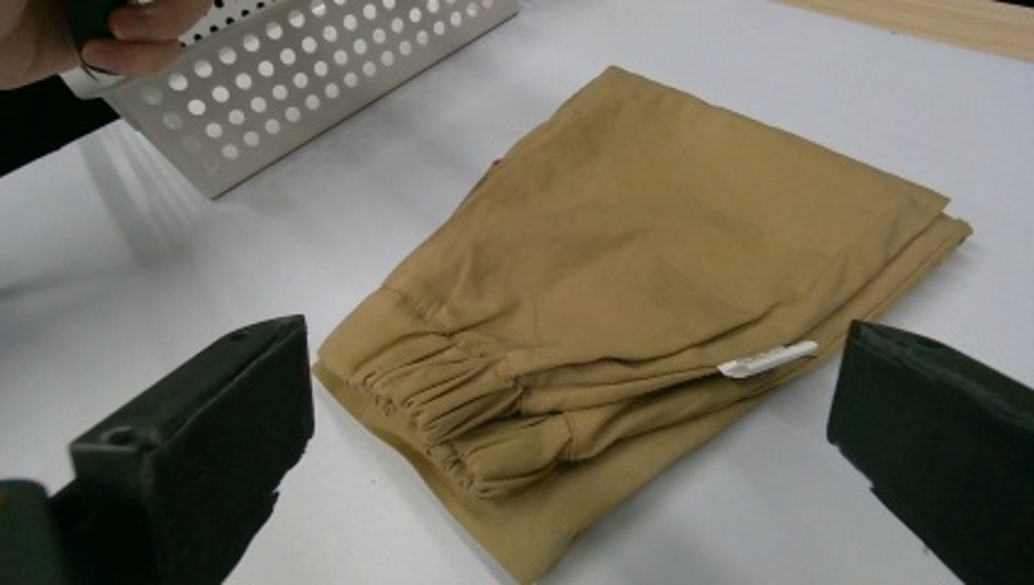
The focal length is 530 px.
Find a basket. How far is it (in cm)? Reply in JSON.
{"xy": [288, 62], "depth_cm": 31.6}
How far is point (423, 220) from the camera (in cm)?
28.6
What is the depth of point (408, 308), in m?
0.206
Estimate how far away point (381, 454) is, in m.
0.208
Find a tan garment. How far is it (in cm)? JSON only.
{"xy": [669, 240], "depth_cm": 22.0}
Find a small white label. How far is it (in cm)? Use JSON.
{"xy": [747, 366], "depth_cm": 16.5}
